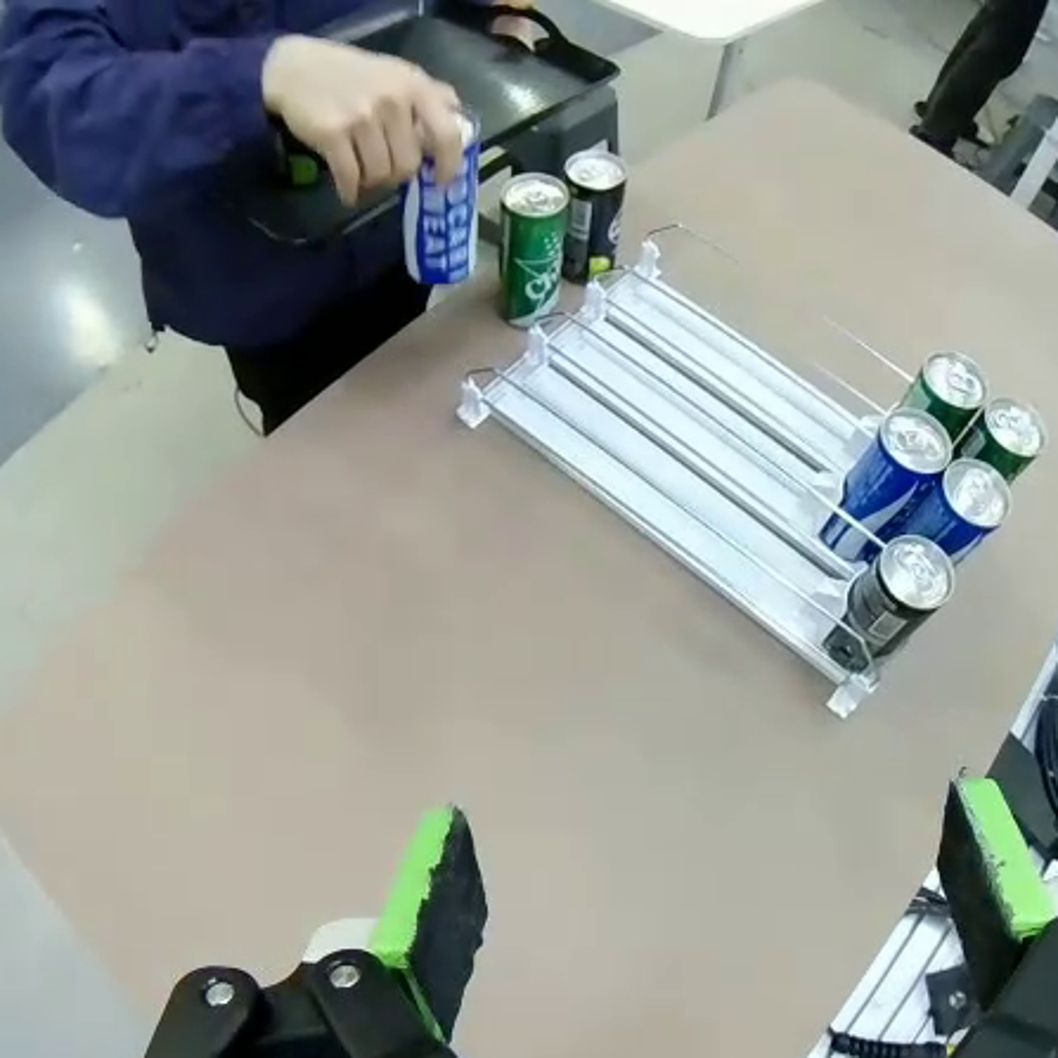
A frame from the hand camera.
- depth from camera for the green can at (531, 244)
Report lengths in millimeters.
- 624 millimeters
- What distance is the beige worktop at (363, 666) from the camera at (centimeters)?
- 57.0 centimeters
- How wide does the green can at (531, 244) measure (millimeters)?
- 49 millimeters
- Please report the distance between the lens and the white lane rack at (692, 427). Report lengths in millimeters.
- 685 millimeters
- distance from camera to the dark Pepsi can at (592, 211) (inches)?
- 26.0 inches
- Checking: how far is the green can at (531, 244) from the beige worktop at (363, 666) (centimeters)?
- 34.0 centimeters
